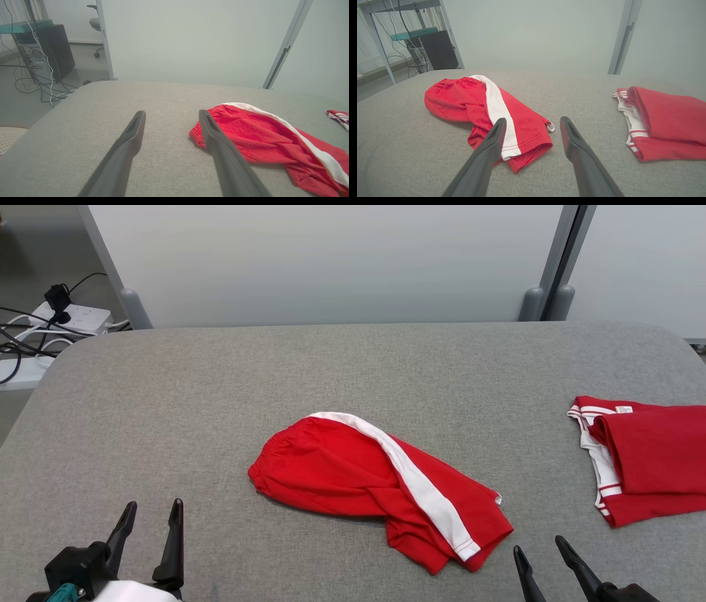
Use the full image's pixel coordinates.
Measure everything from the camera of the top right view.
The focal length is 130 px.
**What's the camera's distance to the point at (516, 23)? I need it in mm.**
727 millimeters

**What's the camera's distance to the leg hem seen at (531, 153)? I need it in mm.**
203 millimeters

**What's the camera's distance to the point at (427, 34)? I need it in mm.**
1398 millimeters

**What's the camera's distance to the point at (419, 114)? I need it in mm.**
319 millimeters

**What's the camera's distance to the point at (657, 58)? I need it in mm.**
643 millimeters

